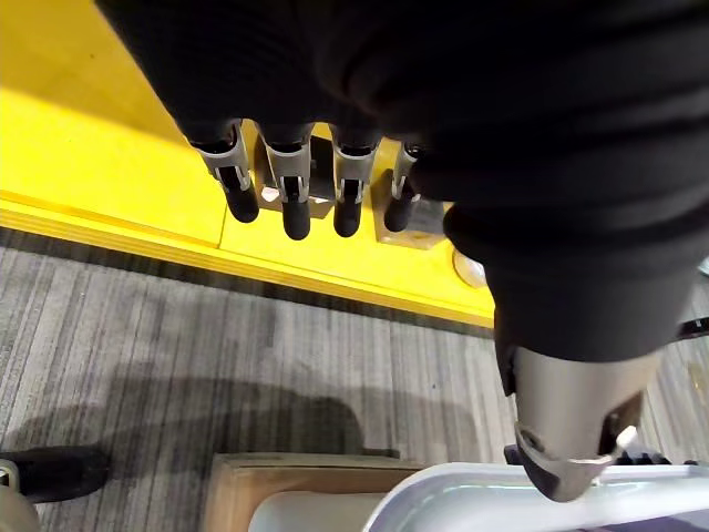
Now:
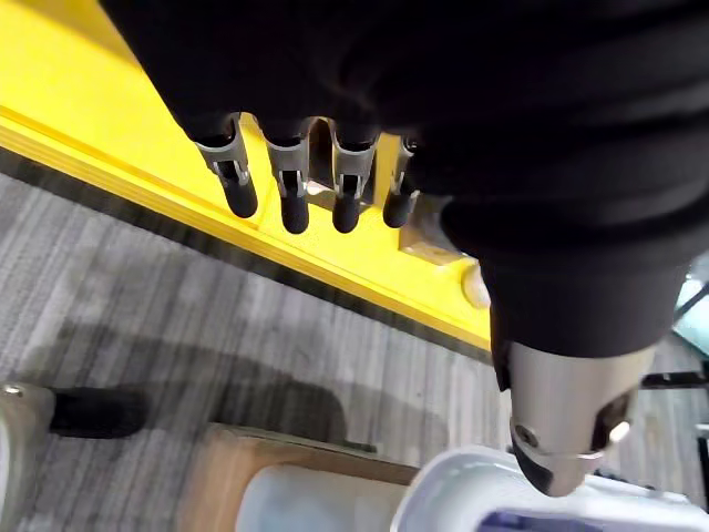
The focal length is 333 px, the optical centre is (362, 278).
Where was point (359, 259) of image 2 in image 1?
[334, 258]
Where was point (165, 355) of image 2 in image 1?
[158, 392]
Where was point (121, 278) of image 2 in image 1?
[99, 322]
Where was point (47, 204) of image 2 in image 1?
[12, 262]
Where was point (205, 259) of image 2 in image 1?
[184, 288]
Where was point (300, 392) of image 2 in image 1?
[307, 406]
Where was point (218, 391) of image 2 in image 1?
[219, 420]
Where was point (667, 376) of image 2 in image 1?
[699, 322]
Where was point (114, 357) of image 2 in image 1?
[105, 403]
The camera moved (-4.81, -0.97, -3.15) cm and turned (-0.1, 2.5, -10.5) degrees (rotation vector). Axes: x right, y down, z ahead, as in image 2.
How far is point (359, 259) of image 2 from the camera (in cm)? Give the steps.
Same point in image 1: (334, 258)
Lens distortion: small
With the camera's turn undone = (334, 258) rotated by (0.1, -2.5, 10.5) degrees = (324, 251)
Disparity in x = 324 - 359 = -35 px
Pixels from centre = 324 - 362 = -38 px
Depth = (focal length × move right - pixels from centre × move ahead) / disparity = (333 × (-4.81) - (-38) × (-3.15)) / (-35) = (-1601.73 - 119.7) / (-35) = -1721.43 / (-35) = 49.2 cm
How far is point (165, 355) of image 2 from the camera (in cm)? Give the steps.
Same point in image 1: (158, 392)
Lens distortion: small
With the camera's turn undone = (158, 392) rotated by (0.1, -2.5, 10.5) degrees = (120, 353)
Disparity in x = 120 - 165 = -45 px
Pixels from centre = 120 - 362 = -242 px
Depth = (focal length × move right - pixels from centre × move ahead) / disparity = (333 × (-4.81) - (-242) × (-3.15)) / (-45) = (-1601.73 - 762.3) / (-45) = -2364.03 / (-45) = 52.5 cm
